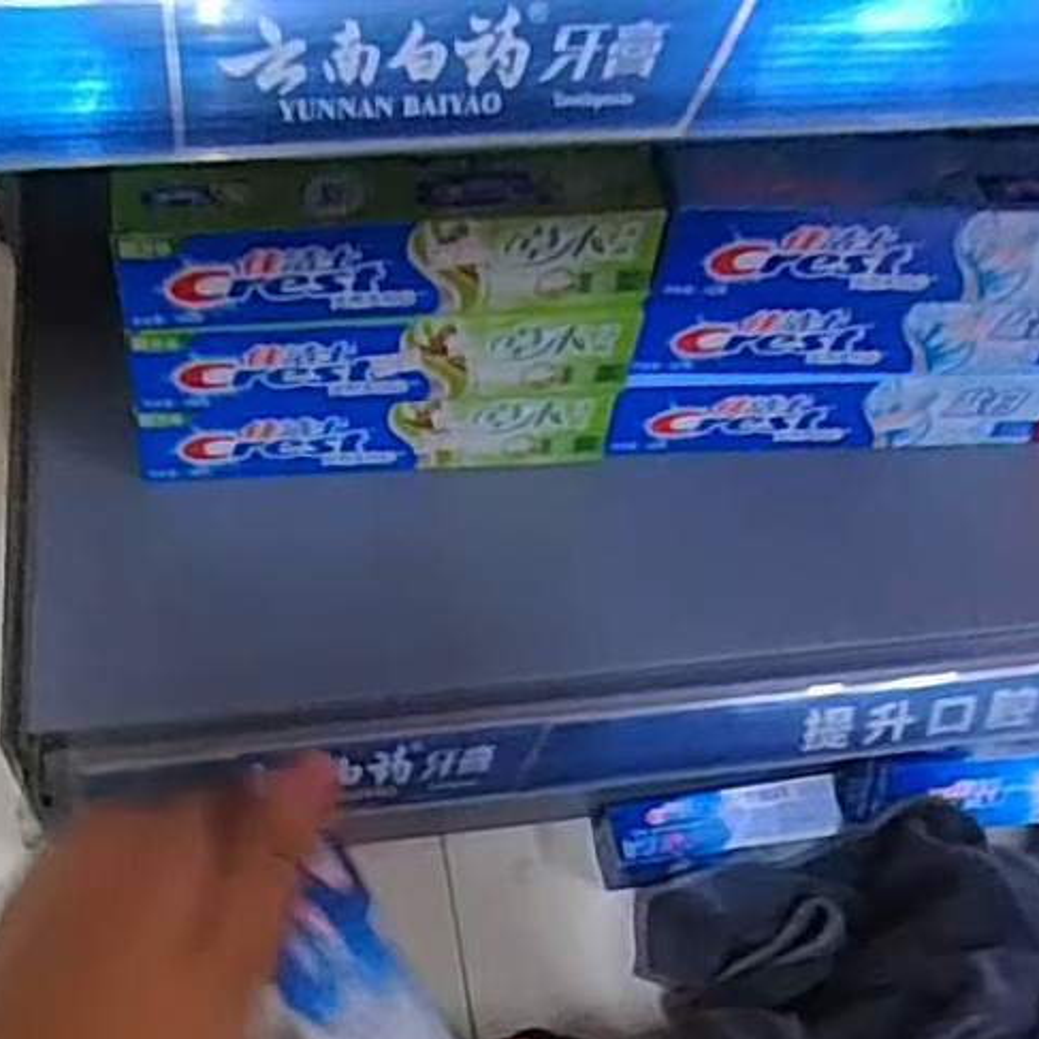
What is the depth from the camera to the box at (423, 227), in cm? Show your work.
Edges: (110, 248), (666, 220)
Actual span parallel to the image plane ≈ 22.2 cm
Span in pixels = √((666 - 110)² + (248 - 220)²) = 557 px
Focal length ≈ 1270 px
Depth = focal length × actual span / span in pixels = 1270 × 22.2 / 557 = 50.6 cm
